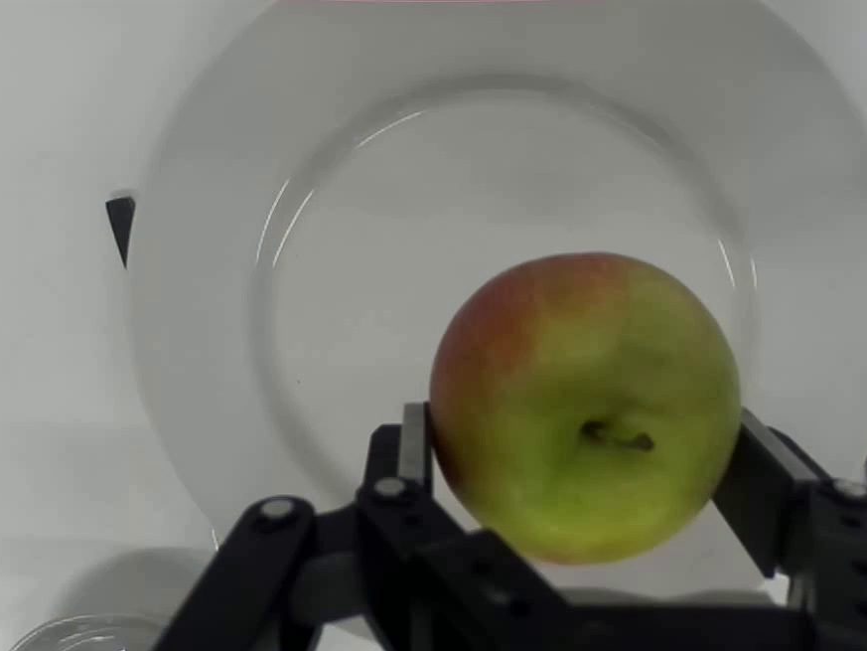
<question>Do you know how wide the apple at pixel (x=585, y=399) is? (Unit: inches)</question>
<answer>2.5 inches</answer>
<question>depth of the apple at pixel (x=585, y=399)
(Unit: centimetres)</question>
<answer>13.3 centimetres</answer>
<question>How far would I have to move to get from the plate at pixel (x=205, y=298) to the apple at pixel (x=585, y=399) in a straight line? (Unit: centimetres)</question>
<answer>16.2 centimetres</answer>
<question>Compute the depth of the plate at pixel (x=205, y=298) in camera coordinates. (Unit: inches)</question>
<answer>9.7 inches</answer>
